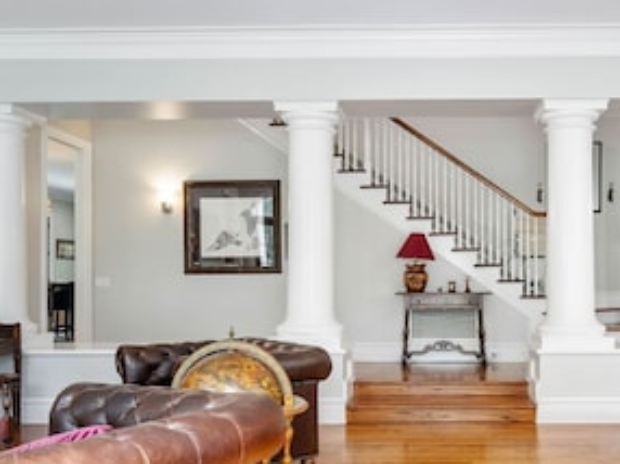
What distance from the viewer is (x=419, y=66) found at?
20.2ft

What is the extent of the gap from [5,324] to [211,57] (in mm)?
2716

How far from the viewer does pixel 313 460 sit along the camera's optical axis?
500 cm

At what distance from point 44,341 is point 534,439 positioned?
14.4 ft

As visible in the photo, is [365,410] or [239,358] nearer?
[239,358]

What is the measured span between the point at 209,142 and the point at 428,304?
11.0ft

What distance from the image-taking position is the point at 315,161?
21.2 ft

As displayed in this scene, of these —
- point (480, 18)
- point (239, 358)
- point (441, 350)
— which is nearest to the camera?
point (239, 358)

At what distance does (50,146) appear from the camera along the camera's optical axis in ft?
31.0

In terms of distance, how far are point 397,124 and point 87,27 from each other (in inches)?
147

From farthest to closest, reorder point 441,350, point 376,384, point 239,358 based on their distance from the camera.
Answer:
1. point 441,350
2. point 376,384
3. point 239,358

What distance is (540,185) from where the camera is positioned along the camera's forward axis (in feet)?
29.5

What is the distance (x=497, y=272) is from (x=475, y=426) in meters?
2.60

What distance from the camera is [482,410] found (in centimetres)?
620

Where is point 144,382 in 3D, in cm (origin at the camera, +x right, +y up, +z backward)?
(-104, -98, -502)

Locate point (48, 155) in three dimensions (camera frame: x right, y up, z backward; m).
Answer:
(-2.91, 0.85, -9.18)

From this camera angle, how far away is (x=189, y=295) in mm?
9320

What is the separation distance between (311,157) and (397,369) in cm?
274

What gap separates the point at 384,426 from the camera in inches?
243

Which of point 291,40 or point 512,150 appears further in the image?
point 512,150

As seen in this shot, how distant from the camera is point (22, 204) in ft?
22.8

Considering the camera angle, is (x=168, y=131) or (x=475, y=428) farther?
(x=168, y=131)

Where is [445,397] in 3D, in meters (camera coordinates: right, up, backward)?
(1.21, -1.48, -6.47)
